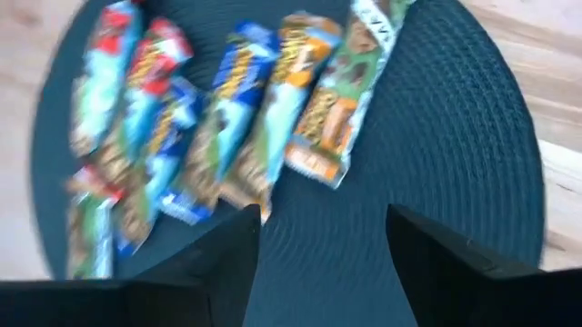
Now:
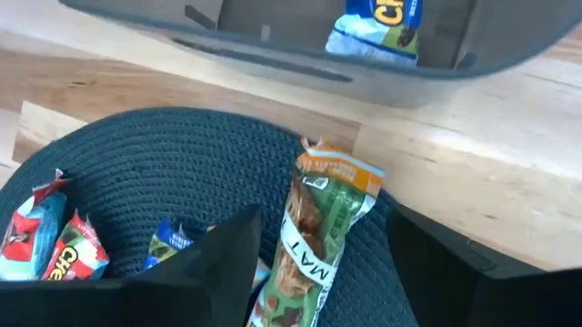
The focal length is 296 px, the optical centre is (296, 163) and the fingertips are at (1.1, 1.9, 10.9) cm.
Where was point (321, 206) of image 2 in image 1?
out of view
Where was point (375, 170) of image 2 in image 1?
out of view
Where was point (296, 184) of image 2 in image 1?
out of view
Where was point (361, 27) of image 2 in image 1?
out of view
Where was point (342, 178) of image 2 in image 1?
out of view
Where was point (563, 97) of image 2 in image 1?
out of view
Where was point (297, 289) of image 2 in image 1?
[365, 46]
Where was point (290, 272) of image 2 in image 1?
[360, 33]
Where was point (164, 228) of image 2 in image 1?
[243, 24]
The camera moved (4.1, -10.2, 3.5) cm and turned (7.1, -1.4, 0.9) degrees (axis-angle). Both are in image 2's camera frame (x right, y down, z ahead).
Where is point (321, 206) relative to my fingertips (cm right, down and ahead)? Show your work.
Match in image 1: out of view, so can't triangulate
Depth by eye ≈ 13.0 cm
Right of the camera = (x − centre x) × depth ÷ focal length = (321 − 296) × 13.0 ÷ 296 = 1.1 cm
Down from the camera = (y − centre y) × depth ÷ focal length = (206 − 163) × 13.0 ÷ 296 = 1.9 cm
Offset = (right, down, depth) − fingertips = (1.1, 1.9, 13.0) − (1.1, 1.9, 10.9) = (0.0, 0.0, 2.1) cm
Between the fingers? no
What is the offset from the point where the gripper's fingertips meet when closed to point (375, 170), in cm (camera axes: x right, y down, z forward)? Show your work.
Match in image 1: out of view, so can't triangulate
Depth by eye ≈ 13.2 cm
Right of the camera = (x − centre x) × depth ÷ focal length = (375 − 296) × 13.2 ÷ 296 = 3.5 cm
Down from the camera = (y − centre y) × depth ÷ focal length = (170 − 163) × 13.2 ÷ 296 = 0.3 cm
Offset = (right, down, depth) − fingertips = (3.5, 0.3, 13.2) − (1.1, 1.9, 10.9) = (2.4, -1.6, 2.3) cm
Between the fingers? no
